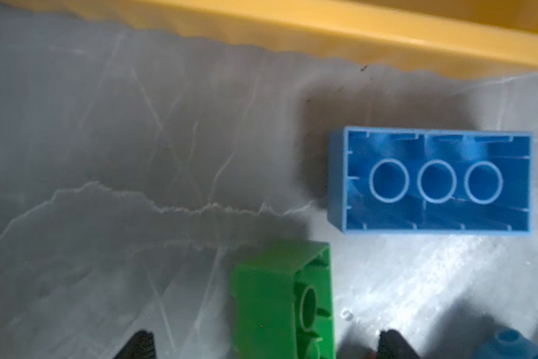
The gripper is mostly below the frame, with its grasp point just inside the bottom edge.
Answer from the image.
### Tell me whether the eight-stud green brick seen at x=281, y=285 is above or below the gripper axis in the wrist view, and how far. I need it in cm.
up by 1.1cm

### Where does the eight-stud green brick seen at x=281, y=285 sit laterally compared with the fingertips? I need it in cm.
right by 0.4cm

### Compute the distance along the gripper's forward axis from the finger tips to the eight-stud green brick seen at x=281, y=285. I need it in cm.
1.1cm

